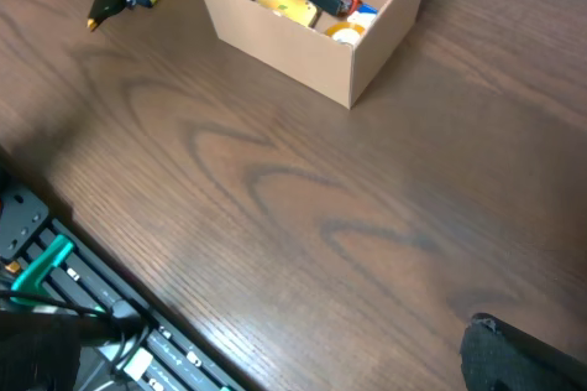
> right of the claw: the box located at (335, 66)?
Yes
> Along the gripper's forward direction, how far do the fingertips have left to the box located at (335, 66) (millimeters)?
337
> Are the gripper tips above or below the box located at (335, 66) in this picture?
Below
